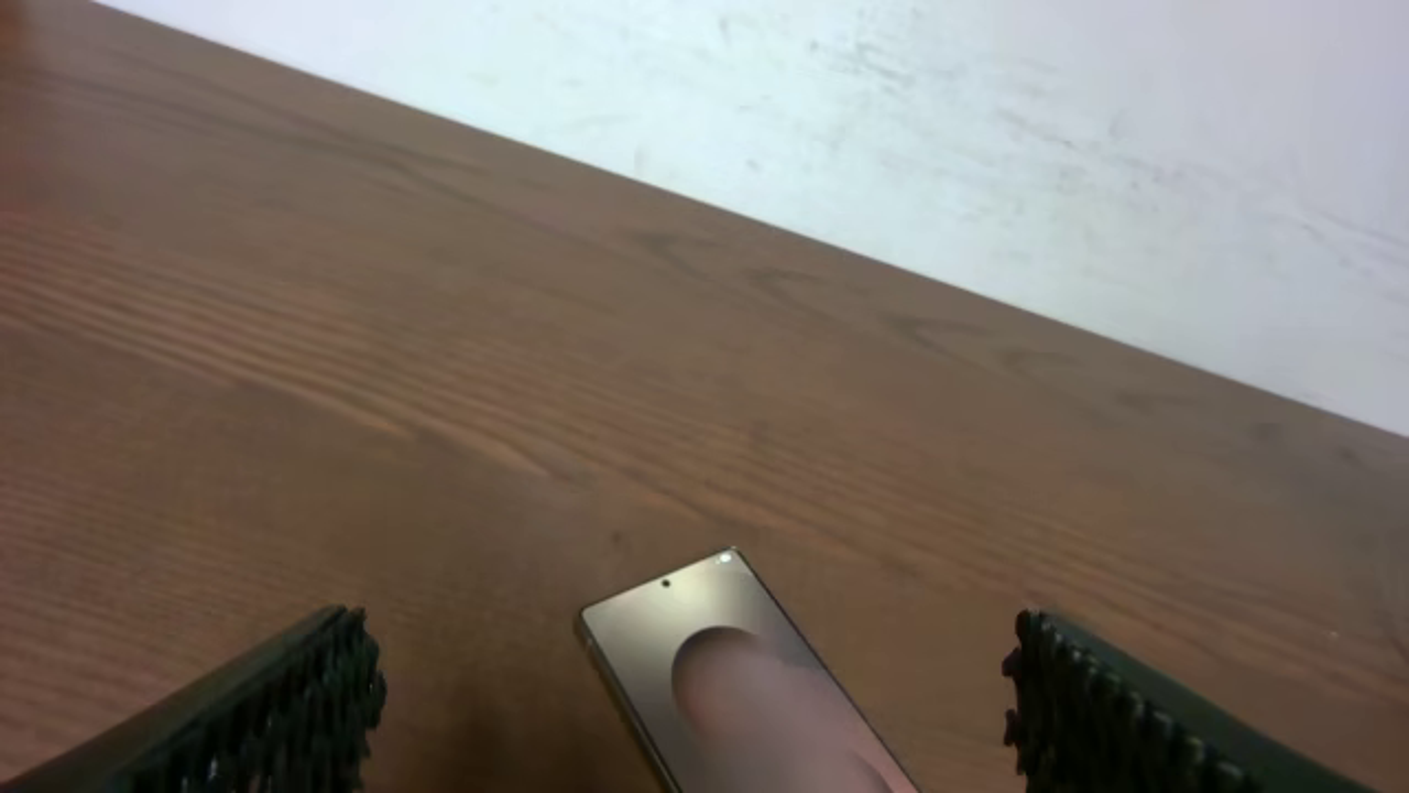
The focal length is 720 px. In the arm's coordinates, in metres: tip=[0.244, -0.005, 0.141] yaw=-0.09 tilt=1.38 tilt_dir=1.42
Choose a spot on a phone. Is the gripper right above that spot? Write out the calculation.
Phone: pixel (745, 719)
Where the gripper would land: below the image
Error right in the image: about 0.060 m
Error up in the image: about 0.074 m
Image right, in the arm's axes = (cos(yaw), sin(yaw)) = (cos(-0.09), sin(-0.09)) = (0.996, -0.090)
Image up, in the arm's axes = (-sin(yaw), cos(yaw)) = (0.090, 0.996)
Move = error right * image right + error up * image up = 0.060 * (0.996, -0.090) + 0.074 * (0.090, 0.996) = (0.066, 0.068) m
Goal = tip + move = (0.244, -0.005) + (0.066, 0.068) = (0.310, 0.063) m
Distance to move = sqrt(0.066^2 + 0.068^2) = 0.095 m
Lined up (within 0.02 m)? 0.095 >= 0.02, so no
